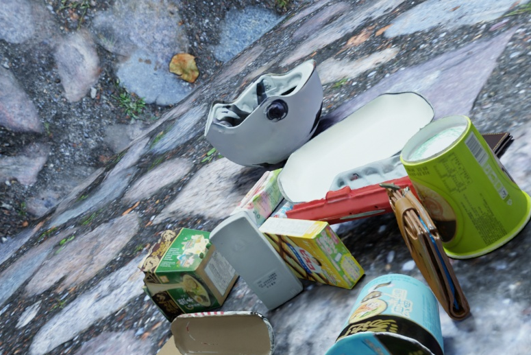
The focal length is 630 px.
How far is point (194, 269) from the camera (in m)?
0.901
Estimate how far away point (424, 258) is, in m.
0.611
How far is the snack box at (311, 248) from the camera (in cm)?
79.5
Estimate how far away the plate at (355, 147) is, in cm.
98.2
